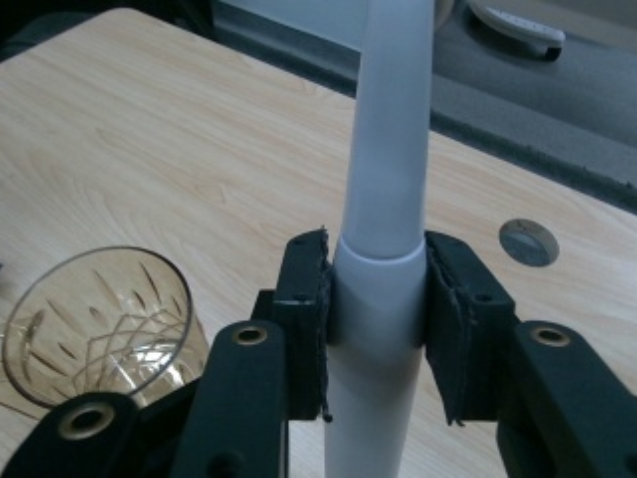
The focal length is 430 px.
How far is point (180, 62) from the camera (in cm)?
47.2
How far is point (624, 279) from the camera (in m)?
0.34
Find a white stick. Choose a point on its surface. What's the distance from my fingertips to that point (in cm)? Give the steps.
Where the fingertips would meet: at (369, 263), depth ≈ 11.2 cm
White stick: at (379, 261), depth ≈ 8.5 cm
Ahead = object depth − fingertip depth = 8.5 − 11.2 = -2.7 cm
Right of the fingertips ≈ 0.0 cm
Down from the fingertips ≈ -0.2 cm
Total distance = √(ahead² + right² + down²) = √((-2.7)² + 0.0² + (-0.2)²) = 2.7 cm
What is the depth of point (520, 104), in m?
1.44
